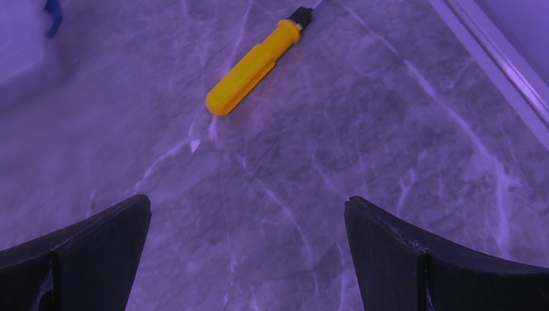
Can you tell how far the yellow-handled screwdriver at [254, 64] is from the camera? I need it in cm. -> 23.0
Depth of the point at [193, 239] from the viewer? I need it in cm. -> 21.0
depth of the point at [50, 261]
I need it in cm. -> 7.7
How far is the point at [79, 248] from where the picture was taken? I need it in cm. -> 9.0
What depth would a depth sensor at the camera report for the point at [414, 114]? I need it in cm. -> 22.2
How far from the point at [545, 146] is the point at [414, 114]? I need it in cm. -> 7.7
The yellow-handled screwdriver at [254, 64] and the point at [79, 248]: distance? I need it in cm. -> 16.9
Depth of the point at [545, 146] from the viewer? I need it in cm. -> 20.9
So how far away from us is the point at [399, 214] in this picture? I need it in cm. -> 20.3
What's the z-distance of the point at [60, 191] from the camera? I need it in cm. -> 23.1
